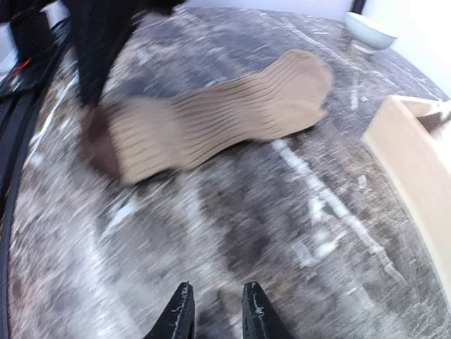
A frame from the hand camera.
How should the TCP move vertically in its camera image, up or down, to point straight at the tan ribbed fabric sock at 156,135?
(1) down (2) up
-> 2
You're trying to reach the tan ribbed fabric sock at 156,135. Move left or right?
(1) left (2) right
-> 1
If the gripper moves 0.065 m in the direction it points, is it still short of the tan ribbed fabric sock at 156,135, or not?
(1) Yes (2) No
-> 1
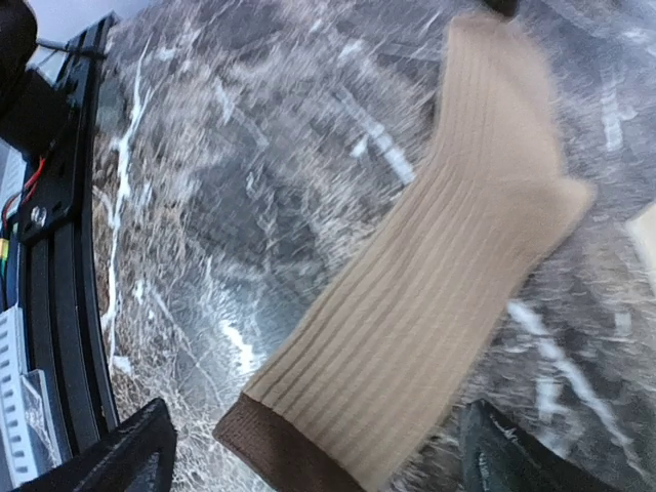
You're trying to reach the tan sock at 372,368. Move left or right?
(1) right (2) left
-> 1
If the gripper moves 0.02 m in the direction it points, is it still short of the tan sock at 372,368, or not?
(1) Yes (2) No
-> 1
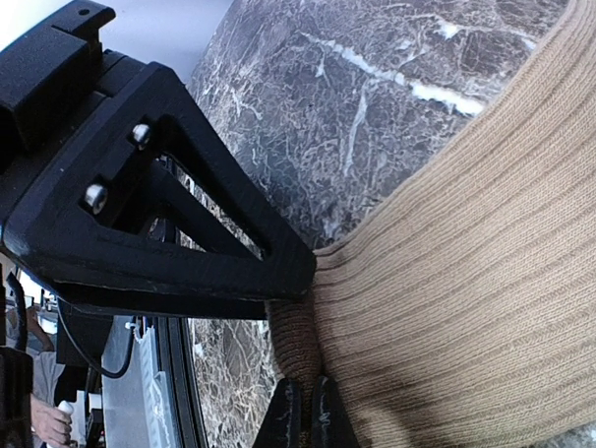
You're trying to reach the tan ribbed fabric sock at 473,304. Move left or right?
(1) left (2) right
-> 2
